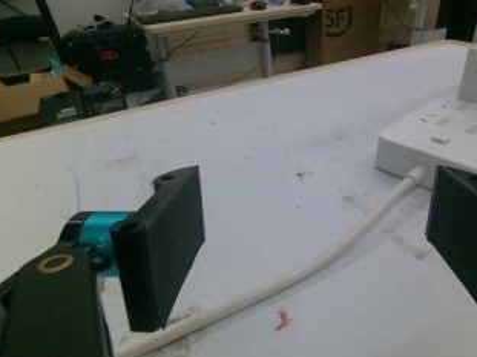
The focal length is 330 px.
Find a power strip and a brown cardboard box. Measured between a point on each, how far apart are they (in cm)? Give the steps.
Power strip: at (467, 135), depth: about 26.6 cm
Brown cardboard box: at (342, 26), depth: about 248.8 cm
Gap across the image: about 117.2 cm
Depth gap = 248.8 - 26.6 = 222.2 cm
Distance = sqrt(gap across the image^2 + depth gap^2) = sqrt(117.2^2 + 222.2^2) = 251.2 cm
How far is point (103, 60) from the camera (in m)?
2.35
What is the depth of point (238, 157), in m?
0.32
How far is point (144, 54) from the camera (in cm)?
239.9
